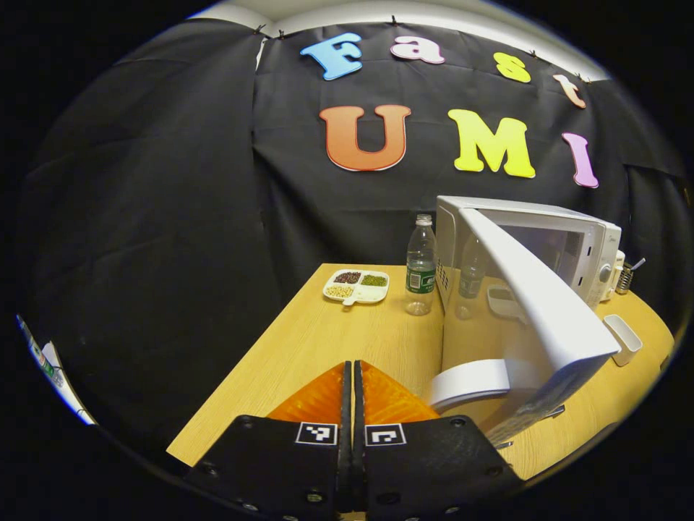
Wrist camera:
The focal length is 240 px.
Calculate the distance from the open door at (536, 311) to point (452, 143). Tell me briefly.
Roughly 0.757 meters.
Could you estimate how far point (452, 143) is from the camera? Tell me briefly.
Around 0.614 meters.
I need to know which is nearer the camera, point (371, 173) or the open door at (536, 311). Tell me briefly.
The open door at (536, 311) is nearer.
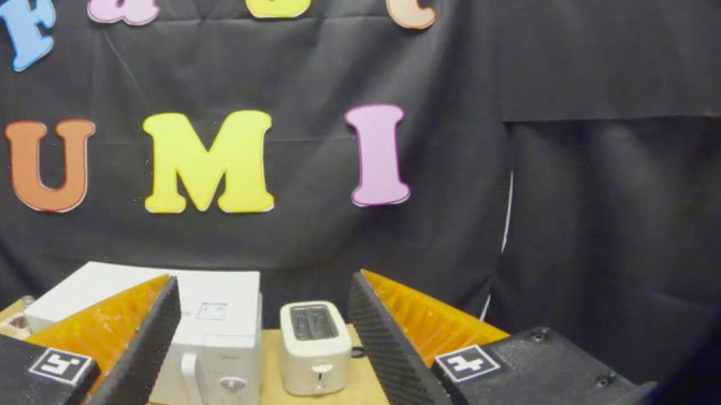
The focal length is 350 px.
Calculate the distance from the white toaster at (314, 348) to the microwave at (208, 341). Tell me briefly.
Roughly 0.215 meters.
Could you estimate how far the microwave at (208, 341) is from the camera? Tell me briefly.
Around 0.458 meters.
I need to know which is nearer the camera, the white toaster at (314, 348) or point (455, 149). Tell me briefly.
The white toaster at (314, 348) is nearer.
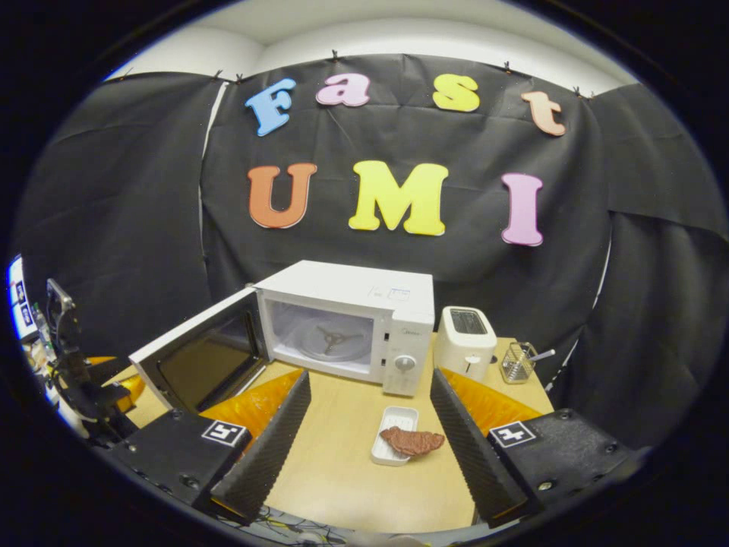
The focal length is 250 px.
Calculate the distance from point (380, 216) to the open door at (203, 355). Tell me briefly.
Roughly 0.770 meters.
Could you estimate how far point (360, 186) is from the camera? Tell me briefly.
Around 0.876 meters.
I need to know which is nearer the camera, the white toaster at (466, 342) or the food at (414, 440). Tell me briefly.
The food is nearer.
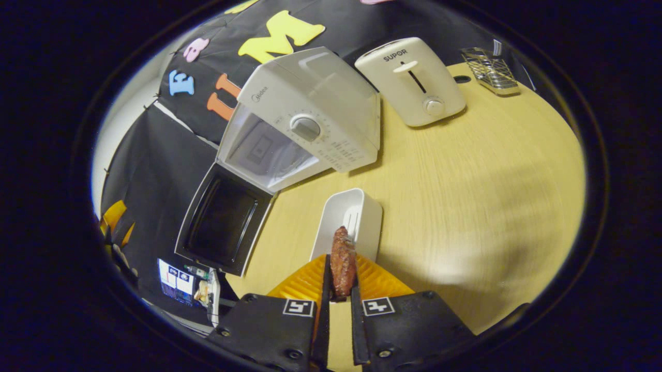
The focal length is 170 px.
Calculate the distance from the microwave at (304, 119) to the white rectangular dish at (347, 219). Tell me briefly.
Roughly 0.161 meters.
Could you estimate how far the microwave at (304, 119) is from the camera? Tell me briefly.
Around 0.188 meters.
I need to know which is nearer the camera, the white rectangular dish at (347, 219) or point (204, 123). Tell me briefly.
The white rectangular dish at (347, 219) is nearer.
